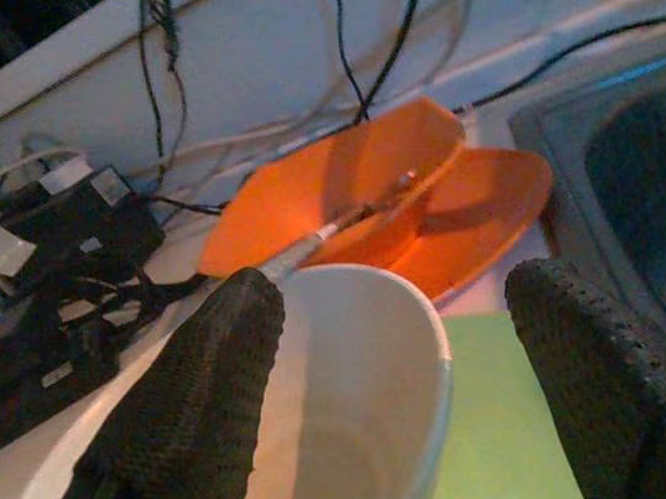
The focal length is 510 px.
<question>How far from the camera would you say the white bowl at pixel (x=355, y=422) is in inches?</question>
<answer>8 in.</answer>
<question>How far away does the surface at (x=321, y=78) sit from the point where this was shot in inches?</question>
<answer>19 in.</answer>
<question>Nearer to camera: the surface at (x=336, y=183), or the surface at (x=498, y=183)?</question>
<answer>The surface at (x=498, y=183).</answer>
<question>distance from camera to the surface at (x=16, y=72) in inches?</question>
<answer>22 in.</answer>
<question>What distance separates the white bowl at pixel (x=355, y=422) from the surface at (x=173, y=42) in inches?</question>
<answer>15 in.</answer>
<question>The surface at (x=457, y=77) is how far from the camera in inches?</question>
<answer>19 in.</answer>
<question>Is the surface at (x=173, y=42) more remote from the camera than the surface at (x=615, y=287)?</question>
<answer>Yes.</answer>
